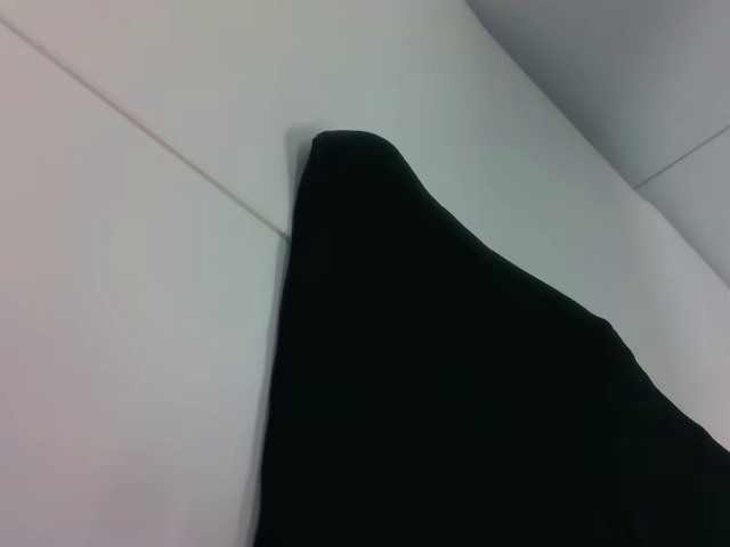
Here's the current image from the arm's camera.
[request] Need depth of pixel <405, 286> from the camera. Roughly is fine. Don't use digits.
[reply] Thirty-six centimetres
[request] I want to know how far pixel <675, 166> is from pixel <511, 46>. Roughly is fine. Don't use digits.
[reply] Twenty-nine centimetres
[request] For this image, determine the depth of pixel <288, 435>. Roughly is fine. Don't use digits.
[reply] Twenty-five centimetres
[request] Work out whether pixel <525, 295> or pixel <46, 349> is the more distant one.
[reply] Pixel <525, 295>
